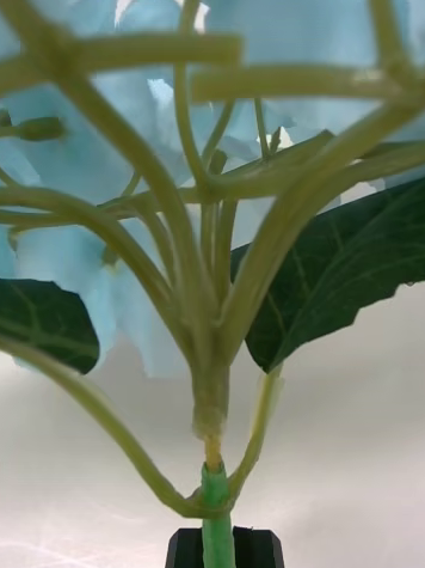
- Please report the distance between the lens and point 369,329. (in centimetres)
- 15.8 cm.
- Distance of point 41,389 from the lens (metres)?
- 0.154 m.
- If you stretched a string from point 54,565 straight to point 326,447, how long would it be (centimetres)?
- 9.8 cm.
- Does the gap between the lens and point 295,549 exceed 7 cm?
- Yes.
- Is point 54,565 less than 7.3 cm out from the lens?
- No.
